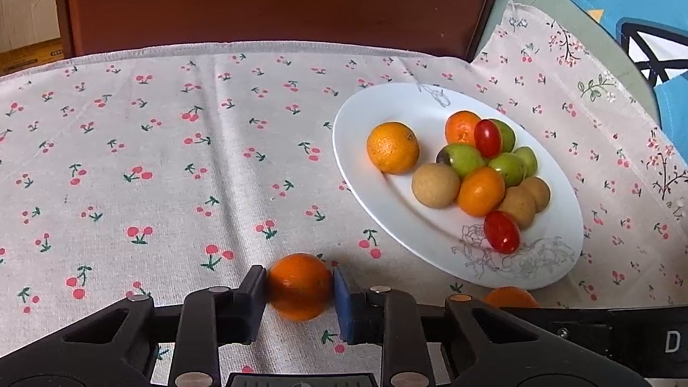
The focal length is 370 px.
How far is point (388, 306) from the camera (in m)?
0.093
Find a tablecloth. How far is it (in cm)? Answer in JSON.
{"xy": [104, 164], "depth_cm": 20.6}
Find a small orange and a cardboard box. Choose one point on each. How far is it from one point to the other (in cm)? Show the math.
Small orange: at (299, 287), depth ≈ 13.7 cm
Cardboard box: at (18, 26), depth ≈ 30.5 cm
Difference across the image ≈ 39.9 cm
Depth difference = 30.5 - 13.7 = 16.8 cm
Total distance = sqrt(difference across the image^2 + depth difference^2) = sqrt(39.9^2 + 16.8^2) = 43.3 cm
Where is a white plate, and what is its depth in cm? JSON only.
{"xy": [358, 159], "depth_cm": 22.7}
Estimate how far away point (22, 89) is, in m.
0.244
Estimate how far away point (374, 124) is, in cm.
26.2
